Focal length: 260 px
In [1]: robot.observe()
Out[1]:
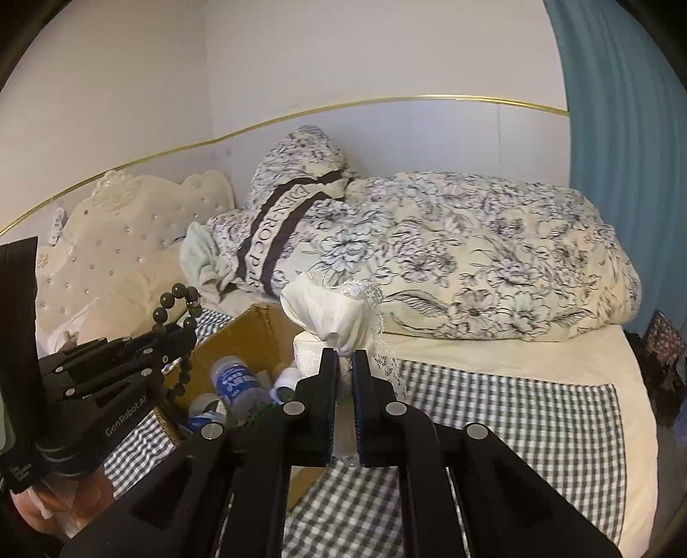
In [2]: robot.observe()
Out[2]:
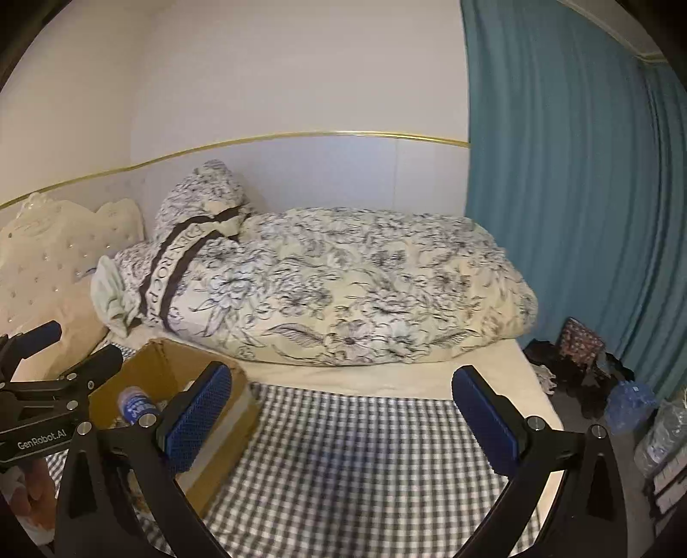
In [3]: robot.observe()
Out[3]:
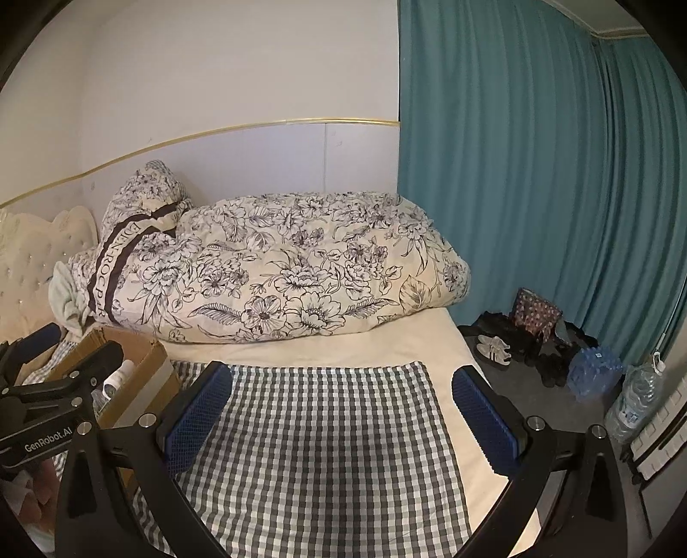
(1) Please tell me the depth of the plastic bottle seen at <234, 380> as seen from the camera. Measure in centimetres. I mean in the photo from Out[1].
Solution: 33.0 centimeters from the camera.
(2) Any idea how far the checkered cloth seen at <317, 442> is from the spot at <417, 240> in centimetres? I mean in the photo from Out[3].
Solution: Just about 56.9 centimeters.
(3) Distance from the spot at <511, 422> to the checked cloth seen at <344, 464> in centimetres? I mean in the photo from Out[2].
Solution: That's roughly 39.0 centimeters.
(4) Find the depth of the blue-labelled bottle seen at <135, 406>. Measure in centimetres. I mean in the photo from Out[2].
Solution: About 28.8 centimeters.
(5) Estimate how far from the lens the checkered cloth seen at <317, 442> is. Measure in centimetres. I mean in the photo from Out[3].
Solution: Roughly 37.7 centimeters from the viewpoint.
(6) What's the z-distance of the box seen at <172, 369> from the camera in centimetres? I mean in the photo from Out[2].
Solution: It's roughly 44.6 centimeters from the lens.
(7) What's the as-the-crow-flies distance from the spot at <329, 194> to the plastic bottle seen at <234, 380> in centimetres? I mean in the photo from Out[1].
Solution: ~59.7 centimeters
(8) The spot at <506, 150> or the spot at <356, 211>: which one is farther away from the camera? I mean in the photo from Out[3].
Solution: The spot at <506, 150> is further.
